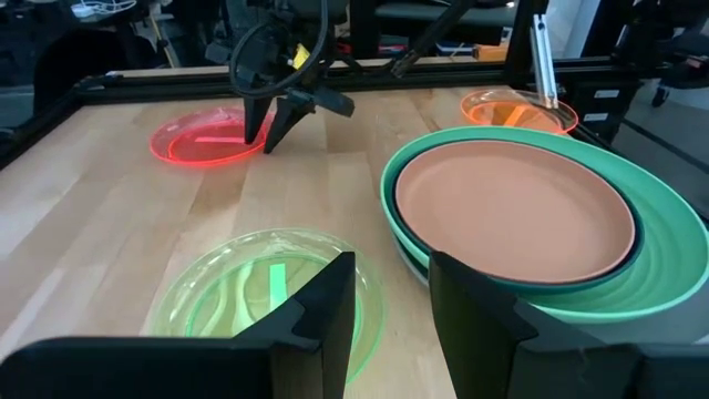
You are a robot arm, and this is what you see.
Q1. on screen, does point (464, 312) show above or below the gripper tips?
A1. Point (464, 312) appears below the gripper tips in the image.

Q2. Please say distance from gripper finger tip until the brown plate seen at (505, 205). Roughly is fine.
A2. Looks like 10 inches.

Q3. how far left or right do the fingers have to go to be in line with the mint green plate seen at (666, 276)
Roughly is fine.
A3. Should be 8 inches right.

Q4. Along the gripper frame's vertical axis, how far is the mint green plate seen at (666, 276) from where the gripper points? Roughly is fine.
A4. Approximately 3 inches down.

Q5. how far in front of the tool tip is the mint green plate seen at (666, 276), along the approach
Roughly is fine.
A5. About 5 inches along the axis.

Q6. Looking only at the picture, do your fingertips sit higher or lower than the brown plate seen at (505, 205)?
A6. The fingertips are lower in the picture.

